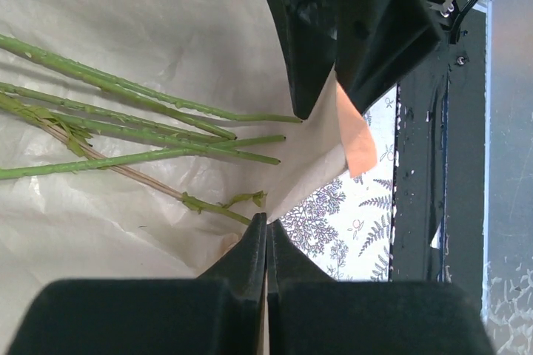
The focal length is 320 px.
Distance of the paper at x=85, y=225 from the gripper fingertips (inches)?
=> 4.9
